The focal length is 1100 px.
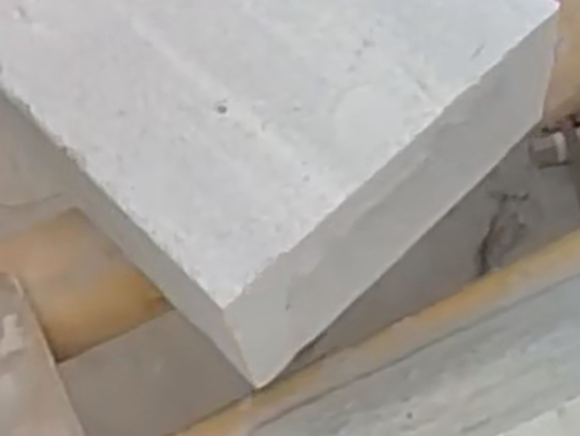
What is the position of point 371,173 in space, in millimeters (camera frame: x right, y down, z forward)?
(33, -18, 445)

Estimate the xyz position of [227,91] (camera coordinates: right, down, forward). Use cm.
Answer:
(-2.7, -5.5, 47.3)

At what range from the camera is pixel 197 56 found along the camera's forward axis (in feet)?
1.588

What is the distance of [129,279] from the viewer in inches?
22.16

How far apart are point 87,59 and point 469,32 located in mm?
169

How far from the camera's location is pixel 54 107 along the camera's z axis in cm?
48.1

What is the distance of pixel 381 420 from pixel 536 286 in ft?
0.393

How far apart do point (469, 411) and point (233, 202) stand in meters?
0.130

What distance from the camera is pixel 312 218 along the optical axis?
0.441 metres

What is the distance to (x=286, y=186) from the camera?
450 mm

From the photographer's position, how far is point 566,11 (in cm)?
58.4

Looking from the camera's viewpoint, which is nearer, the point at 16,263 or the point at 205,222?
the point at 205,222

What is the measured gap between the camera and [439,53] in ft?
1.544

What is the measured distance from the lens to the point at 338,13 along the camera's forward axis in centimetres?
48.6

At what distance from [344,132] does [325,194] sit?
30 millimetres

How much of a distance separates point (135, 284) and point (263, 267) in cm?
14.6

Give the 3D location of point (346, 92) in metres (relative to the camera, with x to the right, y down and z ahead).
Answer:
(0.024, -0.053, 0.464)

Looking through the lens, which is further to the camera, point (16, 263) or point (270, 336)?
point (16, 263)

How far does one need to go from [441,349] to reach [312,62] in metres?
0.147

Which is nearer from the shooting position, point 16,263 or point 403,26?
point 403,26

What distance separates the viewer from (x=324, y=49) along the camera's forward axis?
0.477 m
